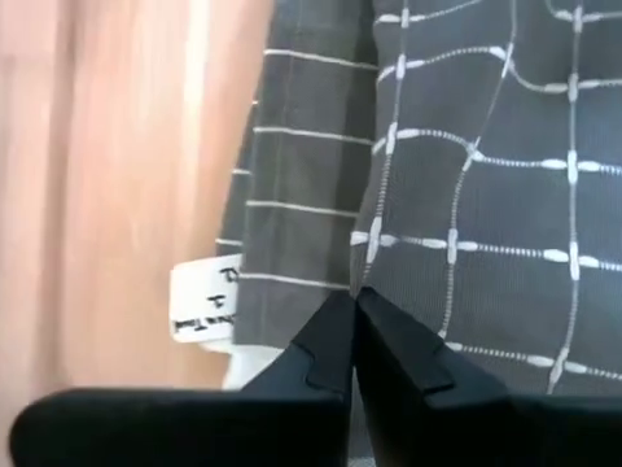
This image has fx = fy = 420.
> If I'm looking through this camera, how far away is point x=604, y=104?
16.4 cm
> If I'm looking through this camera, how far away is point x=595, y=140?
16.3 cm
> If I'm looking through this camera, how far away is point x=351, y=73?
17.7 cm
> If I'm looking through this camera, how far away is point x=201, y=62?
19.6 cm
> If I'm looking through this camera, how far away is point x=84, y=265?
20.6 cm
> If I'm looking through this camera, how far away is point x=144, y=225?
20.0 cm
